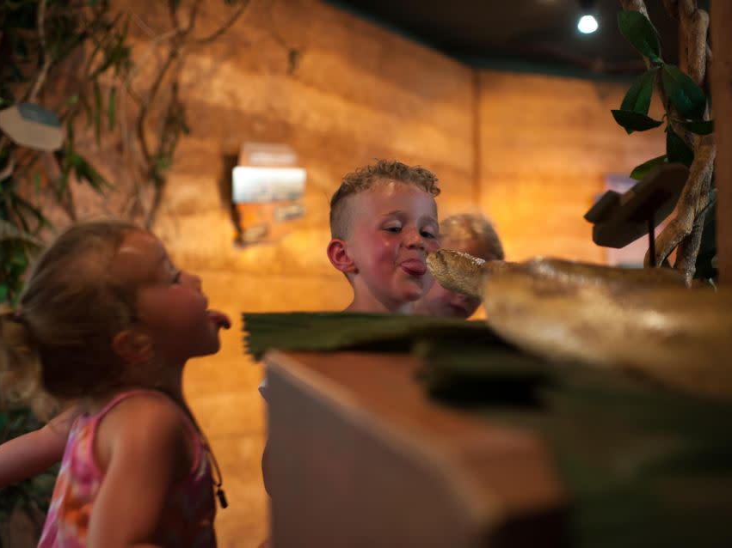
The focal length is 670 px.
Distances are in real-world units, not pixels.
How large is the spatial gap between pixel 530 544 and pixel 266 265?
113 inches

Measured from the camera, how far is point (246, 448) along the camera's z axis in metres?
2.94

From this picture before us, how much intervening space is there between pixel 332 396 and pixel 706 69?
2.37ft

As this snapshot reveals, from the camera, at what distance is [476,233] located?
6.77ft

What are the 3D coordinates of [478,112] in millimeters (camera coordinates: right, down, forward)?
(742, -1070, 4455)

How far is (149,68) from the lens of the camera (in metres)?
2.62

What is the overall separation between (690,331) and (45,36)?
2.28 metres

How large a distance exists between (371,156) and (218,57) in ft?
3.25

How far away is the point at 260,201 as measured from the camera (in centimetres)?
297

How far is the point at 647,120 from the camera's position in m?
0.88

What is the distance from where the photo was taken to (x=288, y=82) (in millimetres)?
3150

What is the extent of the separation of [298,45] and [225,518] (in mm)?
2174

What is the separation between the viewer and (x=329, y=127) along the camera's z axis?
10.9ft

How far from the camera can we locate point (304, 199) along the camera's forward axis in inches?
126

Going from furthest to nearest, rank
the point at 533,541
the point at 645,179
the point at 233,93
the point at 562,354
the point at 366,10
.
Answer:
the point at 366,10 > the point at 233,93 > the point at 645,179 > the point at 562,354 > the point at 533,541

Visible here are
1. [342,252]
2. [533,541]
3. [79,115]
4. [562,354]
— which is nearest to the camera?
[533,541]

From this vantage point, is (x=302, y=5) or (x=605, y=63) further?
(x=605, y=63)

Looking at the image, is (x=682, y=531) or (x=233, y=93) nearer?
(x=682, y=531)

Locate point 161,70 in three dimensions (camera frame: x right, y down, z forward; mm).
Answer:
(-813, -811, 2658)

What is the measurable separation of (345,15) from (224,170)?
118 cm

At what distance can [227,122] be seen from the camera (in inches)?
114

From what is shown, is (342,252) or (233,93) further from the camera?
(233,93)

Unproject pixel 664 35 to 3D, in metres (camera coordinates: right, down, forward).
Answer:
(1.78, -1.43, 4.06)
